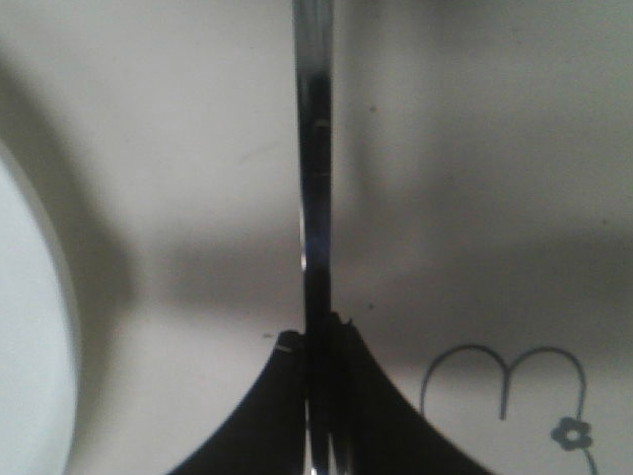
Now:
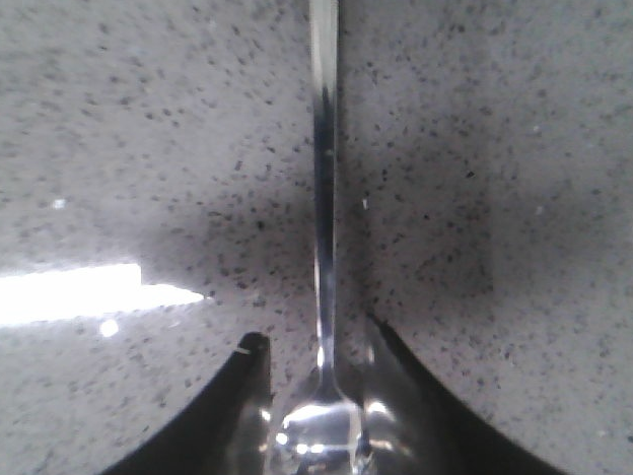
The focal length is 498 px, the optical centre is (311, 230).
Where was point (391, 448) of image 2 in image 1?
on the gripper
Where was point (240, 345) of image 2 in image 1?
on the gripper
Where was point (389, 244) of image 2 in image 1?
out of view
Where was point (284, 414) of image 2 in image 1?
out of view
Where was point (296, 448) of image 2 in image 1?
out of view
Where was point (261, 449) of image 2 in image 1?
on the gripper
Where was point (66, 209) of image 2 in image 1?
out of view
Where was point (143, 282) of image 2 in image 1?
out of view
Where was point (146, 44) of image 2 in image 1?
out of view
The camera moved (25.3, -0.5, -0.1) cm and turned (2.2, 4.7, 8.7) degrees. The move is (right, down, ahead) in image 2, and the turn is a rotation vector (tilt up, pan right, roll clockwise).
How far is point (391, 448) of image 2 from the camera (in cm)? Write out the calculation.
Match in image 1: it moves with the camera, so can't triangulate
Estimated depth ~ 9.1 cm
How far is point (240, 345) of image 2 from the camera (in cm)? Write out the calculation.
Match in image 1: it moves with the camera, so can't triangulate
Estimated depth ~ 10.5 cm
